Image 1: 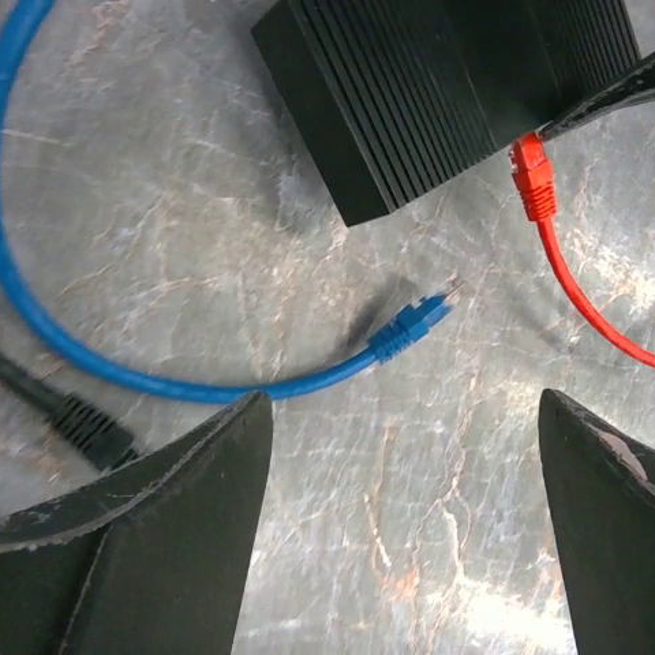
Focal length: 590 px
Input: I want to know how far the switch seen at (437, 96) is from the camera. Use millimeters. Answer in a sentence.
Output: The z-distance from the camera to the switch seen at (437, 96) is 183 millimeters.
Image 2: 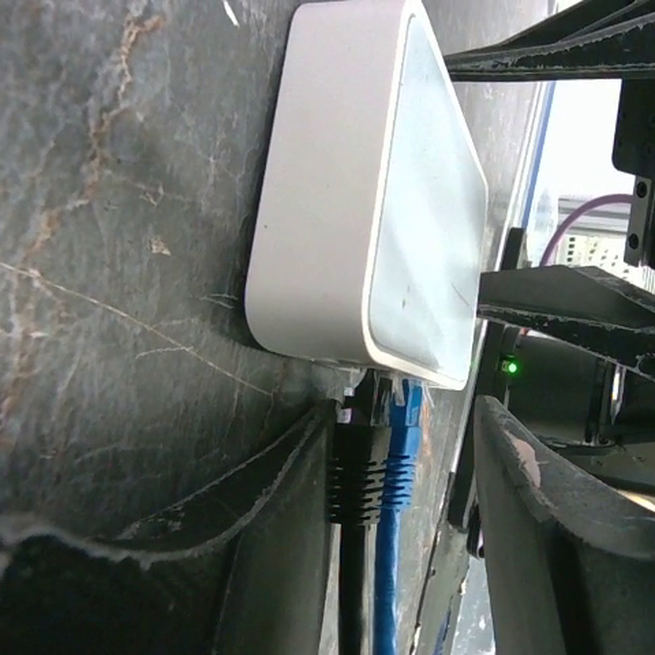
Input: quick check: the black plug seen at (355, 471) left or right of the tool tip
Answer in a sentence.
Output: To reach the black plug seen at (355, 471), the hand has to go left.
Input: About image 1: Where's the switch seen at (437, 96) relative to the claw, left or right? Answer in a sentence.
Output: To reach the switch seen at (437, 96), the hand has to go right.
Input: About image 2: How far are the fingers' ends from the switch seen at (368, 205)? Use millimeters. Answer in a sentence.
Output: The distance separating the switch seen at (368, 205) from the fingertips is 62 millimeters.
